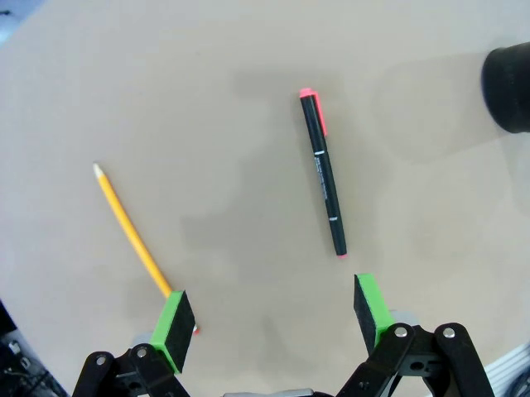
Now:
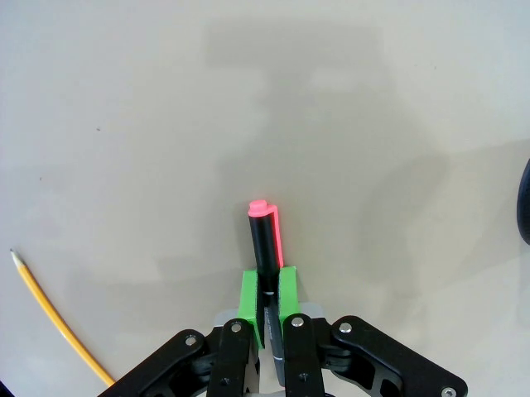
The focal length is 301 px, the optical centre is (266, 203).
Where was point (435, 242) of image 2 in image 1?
[427, 122]
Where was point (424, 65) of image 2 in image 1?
[395, 14]
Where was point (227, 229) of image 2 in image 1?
[289, 116]
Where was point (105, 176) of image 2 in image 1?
[201, 89]
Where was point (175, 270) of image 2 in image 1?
[251, 153]
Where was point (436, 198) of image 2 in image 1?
[419, 90]
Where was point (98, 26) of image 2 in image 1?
out of view
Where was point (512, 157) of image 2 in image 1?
[466, 65]
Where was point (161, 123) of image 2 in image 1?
[244, 52]
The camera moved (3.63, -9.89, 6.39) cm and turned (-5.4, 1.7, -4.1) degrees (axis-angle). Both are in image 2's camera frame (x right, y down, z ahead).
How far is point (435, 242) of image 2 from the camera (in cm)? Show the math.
In image 1: (427, 122)
Lens distortion: too large to triangulate
Depth ~ 14.8 cm
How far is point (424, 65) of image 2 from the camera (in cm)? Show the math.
In image 1: (395, 14)
Lens distortion: too large to triangulate
Depth ~ 11.8 cm
